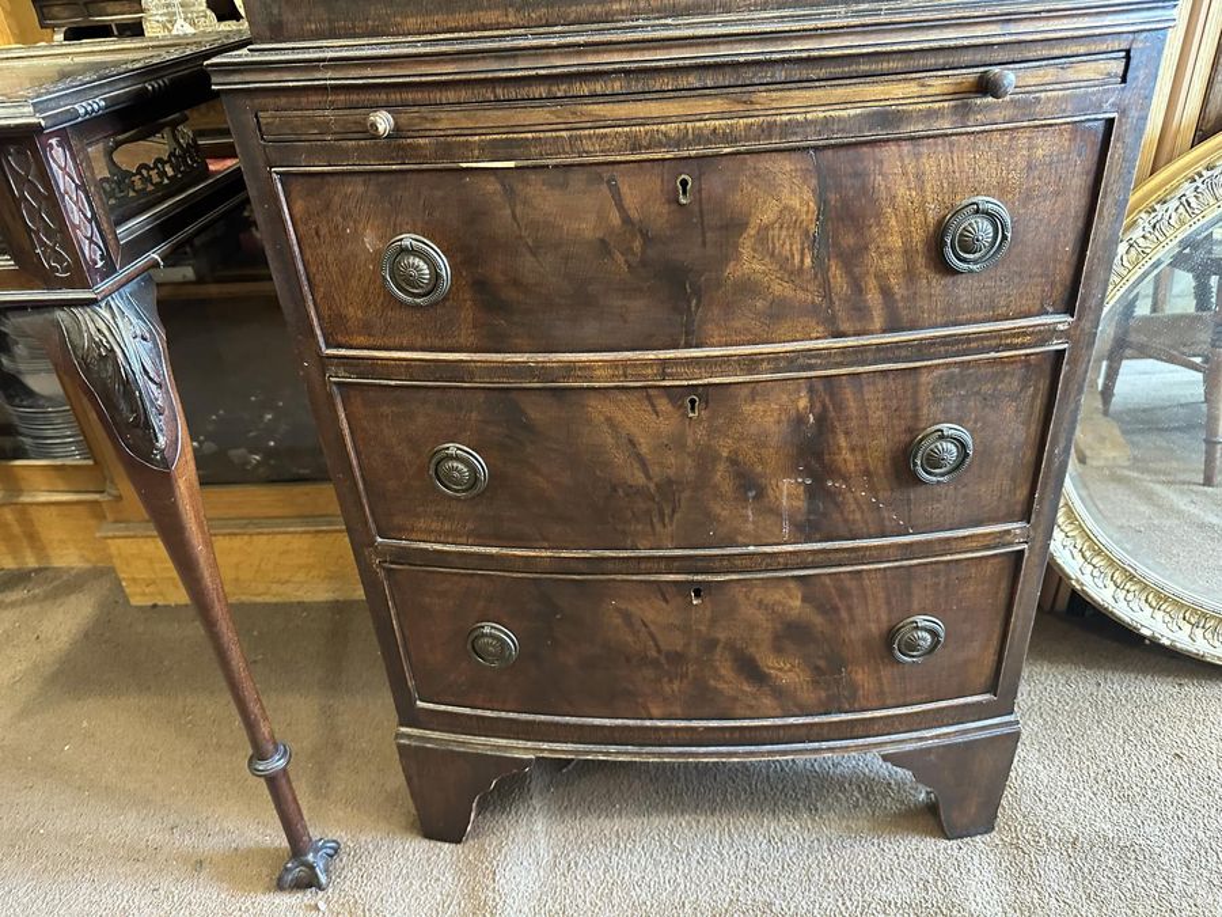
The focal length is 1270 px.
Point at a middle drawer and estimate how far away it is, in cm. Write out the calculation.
Position in the image: (702, 455)
Edges: (355, 466), (1039, 444)
Span in the image = sqrt((1039 - 355)^2 + (466 - 444)^2) = 684 px
Real span ≈ 49.5 cm
Distance = focal length * real span / span in the image = 1270 * 49.5 / 684 = 91.9 cm
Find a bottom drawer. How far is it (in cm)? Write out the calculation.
Position in the image: (704, 637)
Edges: (405, 643), (1002, 632)
Span in the image = sqrt((1002 - 405)^2 + (643 - 632)^2) = 597 px
Real span ≈ 47.6 cm
Distance = focal length * real span / span in the image = 1270 * 47.6 / 597 = 101.3 cm
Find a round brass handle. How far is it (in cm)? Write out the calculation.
Position in the image: (976, 235)
Edges: (952, 269), (998, 201)
Span in the image = sqrt((998 - 952)^2 + (269 - 201)^2) = 82 px
Real span ≈ 5.3 cm
Distance = focal length * real span / span in the image = 1270 * 5.3 / 82 = 82.1 cm
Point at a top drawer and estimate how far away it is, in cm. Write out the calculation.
Position in the image: (699, 243)
Edges: (306, 271), (1086, 223)
Span in the image = sqrt((1086 - 306)^2 + (271 - 223)^2) = 781 px
Real span ≈ 51.6 cm
Distance = focal length * real span / span in the image = 1270 * 51.6 / 781 = 83.9 cm
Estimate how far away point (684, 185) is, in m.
0.816
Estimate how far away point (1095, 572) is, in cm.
125.9
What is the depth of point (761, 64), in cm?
78.1
